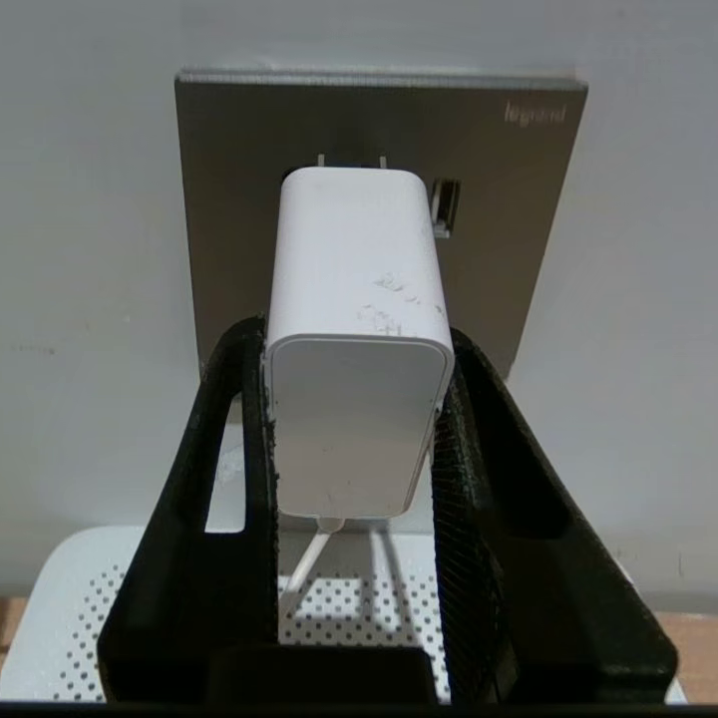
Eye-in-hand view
Operator: Can I get the width of the adapter at (359, 360)?
Robot: approximately 29 millimetres
Operator: Which is more close to camera, the socket at (248, 200) or the adapter at (359, 360)?
Robot: the adapter
Operator: Along whichever side is longest, how long is the adapter at (359, 360)?
Robot: approximately 70 millimetres
Operator: how far the socket at (248, 200) from the adapter at (359, 360)
Robot: approximately 60 millimetres
